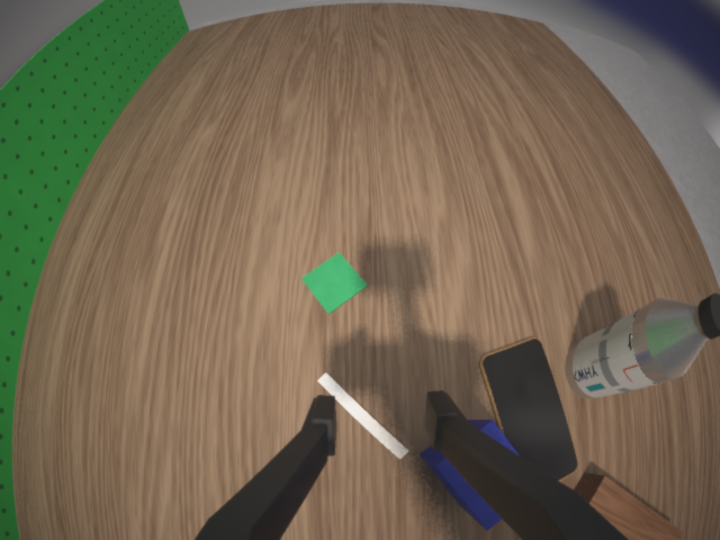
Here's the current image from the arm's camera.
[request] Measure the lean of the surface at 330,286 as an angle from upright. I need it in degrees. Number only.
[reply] 90
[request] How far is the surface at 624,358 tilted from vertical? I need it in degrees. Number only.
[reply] 0
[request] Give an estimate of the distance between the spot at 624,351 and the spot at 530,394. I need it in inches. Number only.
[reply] 4
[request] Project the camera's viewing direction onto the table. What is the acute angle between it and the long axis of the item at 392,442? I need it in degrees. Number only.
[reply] 42
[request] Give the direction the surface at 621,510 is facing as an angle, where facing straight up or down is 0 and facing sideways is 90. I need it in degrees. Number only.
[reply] 0
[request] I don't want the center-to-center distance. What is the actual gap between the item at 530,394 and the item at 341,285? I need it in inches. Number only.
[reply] 5
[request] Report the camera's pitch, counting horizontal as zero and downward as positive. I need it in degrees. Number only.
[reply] 64
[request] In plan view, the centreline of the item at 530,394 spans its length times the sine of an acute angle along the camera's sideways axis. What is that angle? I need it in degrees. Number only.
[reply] 10
